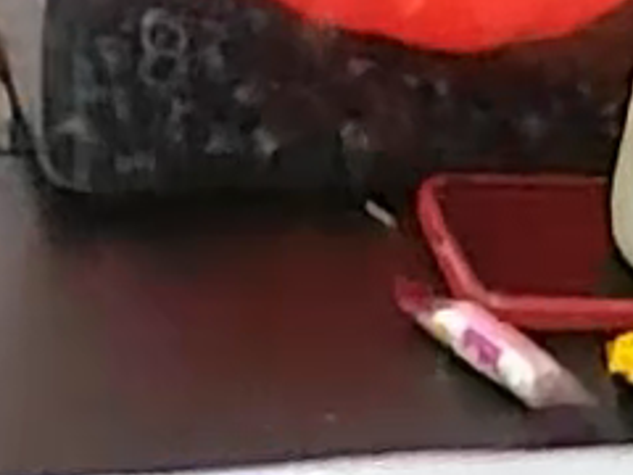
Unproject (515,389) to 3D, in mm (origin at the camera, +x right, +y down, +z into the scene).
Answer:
(49, 38, 434)

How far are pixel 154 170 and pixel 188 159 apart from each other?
10 mm

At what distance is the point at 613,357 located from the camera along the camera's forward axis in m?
0.459

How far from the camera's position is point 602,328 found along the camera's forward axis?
18.38 inches

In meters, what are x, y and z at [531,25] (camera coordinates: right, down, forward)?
(0.068, -0.067, 0.558)

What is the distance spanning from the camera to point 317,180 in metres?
0.504

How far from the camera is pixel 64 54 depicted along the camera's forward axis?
51.5 centimetres

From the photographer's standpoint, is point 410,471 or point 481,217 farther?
point 481,217

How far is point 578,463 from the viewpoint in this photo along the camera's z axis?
40.4cm

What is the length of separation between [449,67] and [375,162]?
0.069 m

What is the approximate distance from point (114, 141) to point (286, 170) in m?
0.050

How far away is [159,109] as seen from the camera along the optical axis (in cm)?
49.6

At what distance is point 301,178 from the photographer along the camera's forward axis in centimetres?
50.4

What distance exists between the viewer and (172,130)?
0.495 meters

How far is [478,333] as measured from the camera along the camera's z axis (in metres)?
0.442

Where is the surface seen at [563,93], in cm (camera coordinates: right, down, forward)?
(7.7, -4.5, 55.4)

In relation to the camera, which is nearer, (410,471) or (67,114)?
(410,471)

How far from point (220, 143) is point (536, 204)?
0.312ft

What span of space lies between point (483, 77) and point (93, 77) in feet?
0.423

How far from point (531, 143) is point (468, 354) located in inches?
4.39
